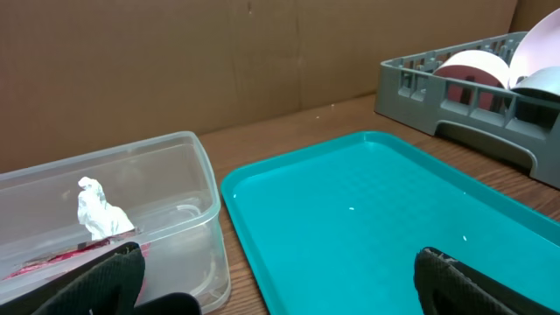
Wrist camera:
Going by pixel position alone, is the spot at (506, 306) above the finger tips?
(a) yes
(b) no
b
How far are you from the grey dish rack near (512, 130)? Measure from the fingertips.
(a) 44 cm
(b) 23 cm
a
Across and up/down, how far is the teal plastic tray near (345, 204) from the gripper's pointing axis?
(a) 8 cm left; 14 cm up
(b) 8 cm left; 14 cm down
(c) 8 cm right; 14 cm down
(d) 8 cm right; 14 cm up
c
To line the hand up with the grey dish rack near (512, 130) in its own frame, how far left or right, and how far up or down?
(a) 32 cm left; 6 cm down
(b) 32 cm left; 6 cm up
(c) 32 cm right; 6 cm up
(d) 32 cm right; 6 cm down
d
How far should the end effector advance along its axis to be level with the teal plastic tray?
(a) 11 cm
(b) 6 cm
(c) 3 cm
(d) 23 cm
d
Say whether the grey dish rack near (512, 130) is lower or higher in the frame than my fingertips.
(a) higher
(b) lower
a
